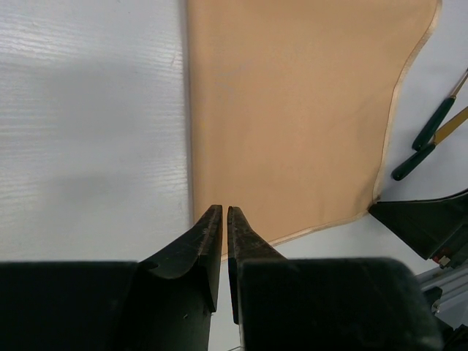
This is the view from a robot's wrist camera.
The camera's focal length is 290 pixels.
Q1. Along the gripper's forward direction, how far do the fingertips have left to the cloth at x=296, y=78?
A1. about 14.6cm

Q2. Could you work out how far sideways the hand has to go to line up with the gold blade at x=455, y=122?
A2. 31.6cm right

Q3. Under 16cm from my fingertips to the dark handle at x=429, y=129?
A3. nope

Q4. Is the robot's tool lined up with the cloth, allowing 3cm of error?
A4. nope

Q5. Looking down the gripper's axis, how far ahead of the tips is the gold blade at x=455, y=122?
A5. about 23.1cm

